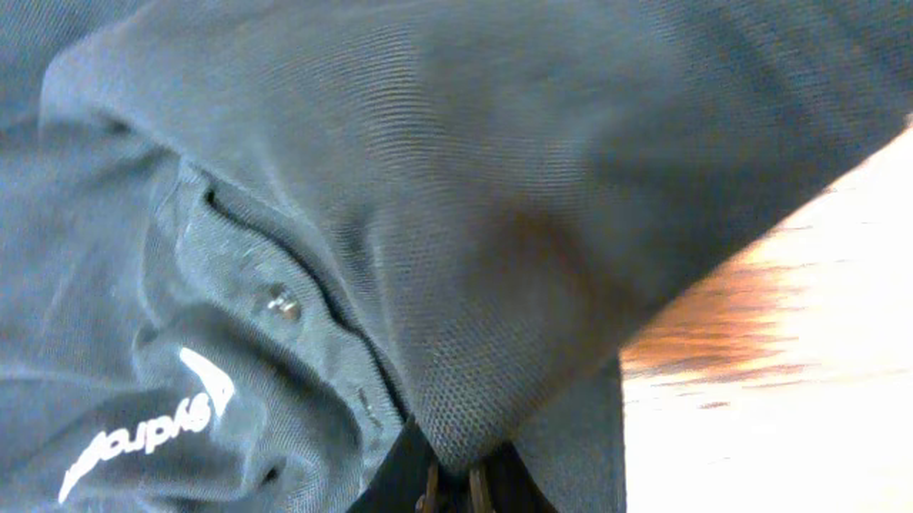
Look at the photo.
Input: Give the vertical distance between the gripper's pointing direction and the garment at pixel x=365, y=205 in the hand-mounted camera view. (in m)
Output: Up 0.036 metres.
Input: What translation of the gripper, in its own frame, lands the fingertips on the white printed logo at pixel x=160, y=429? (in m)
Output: Left 0.095 metres, down 0.043 metres, forward 0.040 metres.
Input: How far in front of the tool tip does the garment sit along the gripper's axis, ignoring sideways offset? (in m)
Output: 0.033 metres.
